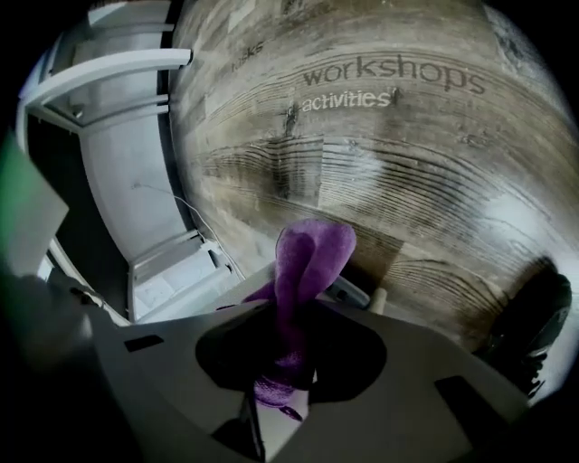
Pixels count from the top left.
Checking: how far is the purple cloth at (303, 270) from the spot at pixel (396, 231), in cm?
Just about 11.0 centimetres.

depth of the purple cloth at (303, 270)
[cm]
10.6 centimetres from the camera.

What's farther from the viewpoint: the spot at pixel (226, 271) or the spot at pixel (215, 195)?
The spot at pixel (226, 271) is deeper.

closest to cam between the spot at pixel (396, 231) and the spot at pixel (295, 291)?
The spot at pixel (295, 291).

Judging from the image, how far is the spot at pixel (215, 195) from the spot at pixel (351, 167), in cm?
The distance is about 46.8 centimetres.

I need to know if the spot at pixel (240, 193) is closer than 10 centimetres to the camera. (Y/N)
N

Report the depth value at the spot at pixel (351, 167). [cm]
Maybe 13.4 centimetres.

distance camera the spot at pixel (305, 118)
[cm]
I'd say 13.9 centimetres.

